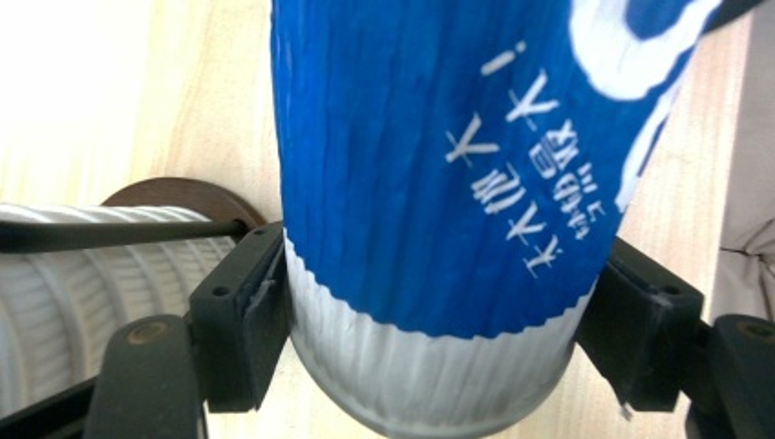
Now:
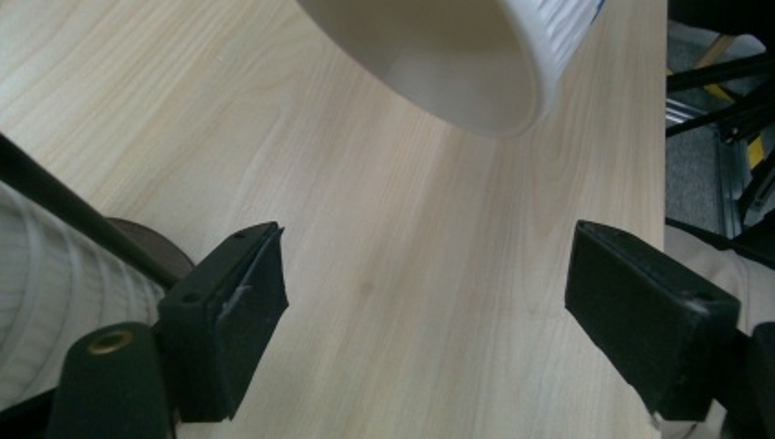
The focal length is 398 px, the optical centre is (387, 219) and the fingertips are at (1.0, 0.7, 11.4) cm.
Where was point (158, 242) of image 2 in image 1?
[203, 189]
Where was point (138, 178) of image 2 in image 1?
[162, 129]
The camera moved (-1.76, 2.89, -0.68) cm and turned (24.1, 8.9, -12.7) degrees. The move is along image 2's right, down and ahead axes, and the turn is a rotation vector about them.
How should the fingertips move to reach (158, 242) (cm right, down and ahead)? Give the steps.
Same point in image 1: (203, 189)
Lens distortion: small
With the camera's turn undone = (203, 189) rotated by (-24.1, -8.9, 12.7) degrees = (105, 312)
Shift in y = 312 - 242 = 70 px
Pixels from centre = 312 - 219 = 93 px
Depth = (focal length · move down - pixels from centre · move ahead) / shift = (398 · 2.89 - 93 · (-0.68)) / 70 = (1150.22 - (-63.24)) / 70 = 1213.46 / 70 = 17.3 cm
Right of the camera = (x - centre x) · depth / focal length = (158 - 387) · 17.3 / 398 = -10.0 cm
Down from the camera = (y - centre y) · depth / focal length = (242 - 219) · 17.3 / 398 = 1.0 cm
Offset = (right, down, depth) - fingertips = (-10.0, 1.0, 17.3) - (1.0, 0.7, 11.4) = (-11.0, 0.3, 5.9) cm
Would the fingertips close on that exact spot? no
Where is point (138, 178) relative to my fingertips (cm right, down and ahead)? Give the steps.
Same point in image 1: (162, 129)
Lens distortion: small
With the camera's turn undone = (162, 129) rotated by (-24.1, -8.9, 12.7) degrees = (91, 239)
Shift in y = 239 - 178 = 61 px
Pixels from centre = 239 - 219 = 20 px
Depth = (focal length · move down - pixels from centre · move ahead) / shift = (398 · 2.89 - 20 · (-0.68)) / 61 = (1150.22 - (-13.6)) / 61 = 1163.82 / 61 = 19.1 cm
Right of the camera = (x - centre x) · depth / focal length = (138 - 387) · 19.1 / 398 = -11.9 cm
Down from the camera = (y - centre y) · depth / focal length = (178 - 219) · 19.1 / 398 = -2.0 cm
Offset = (right, down, depth) - fingertips = (-11.9, -2.0, 19.1) - (1.0, 0.7, 11.4) = (-12.9, -2.7, 7.7) cm
Would the fingertips close on that exact spot? no
